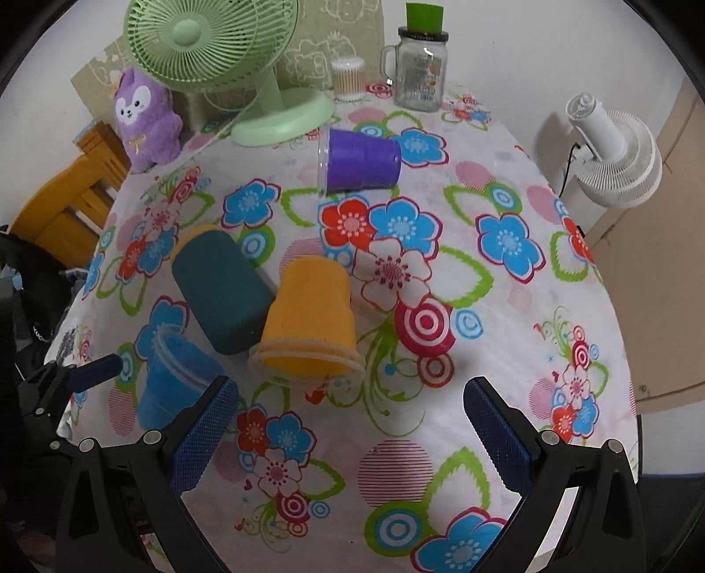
Input: The purple cup at 359,161 is how far from the camera (centimeters)? Reply in plain English.
Output: The camera is 23.2 cm from the purple cup at 359,161.
Input: How far is the blue cup at 172,379 located from the surface at 162,267 (centimeters)? Reply in plain English.
Output: I get 18.3 cm.
Input: Could you figure out which of the orange cup at 311,318 and the surface at 397,287 is farther away? Reply in plain English.
Output: the surface at 397,287
Input: Estimate, in the real 3D scene, the distance from the surface at 335,404 to the teal cup at 220,291. Answer in centimeters. Reply in plain English.
Output: Roughly 12.3 cm in a straight line.
Input: The surface at 200,295 is how far from the camera (centimeters)? Reply in plain English.
Output: It's roughly 19.1 cm from the lens.
Input: Compute the norm of the vector from the purple cup at 359,161 to the orange cup at 311,318. Answer in centimeters. Reply in plain English.
Output: I'd say 16.2 cm.
Input: In this photo, does the surface at 500,218 lie less than 10 cm from the point the shot was taken from? (yes/no)
Output: no
